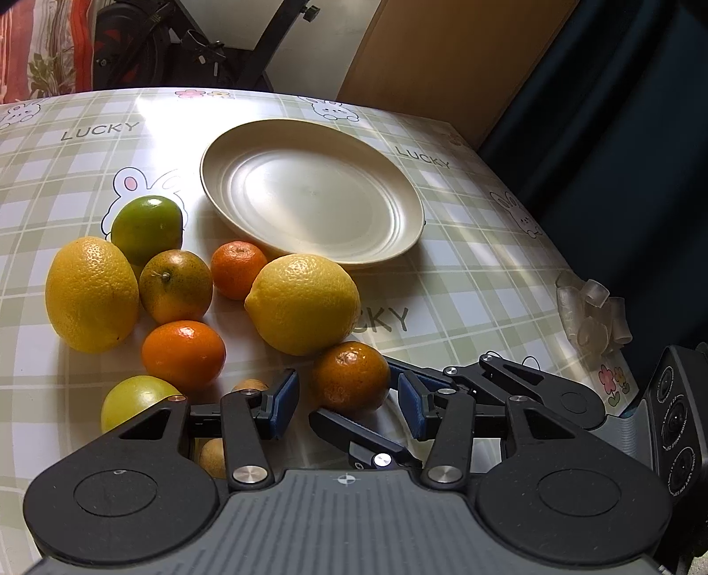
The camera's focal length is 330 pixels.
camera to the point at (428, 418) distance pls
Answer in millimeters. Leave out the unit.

99

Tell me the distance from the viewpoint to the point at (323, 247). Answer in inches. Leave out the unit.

9.7

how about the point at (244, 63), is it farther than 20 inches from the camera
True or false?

true

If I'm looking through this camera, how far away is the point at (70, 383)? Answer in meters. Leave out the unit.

0.129

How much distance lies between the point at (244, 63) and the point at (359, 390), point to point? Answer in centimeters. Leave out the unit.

102.6

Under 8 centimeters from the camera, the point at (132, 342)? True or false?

false

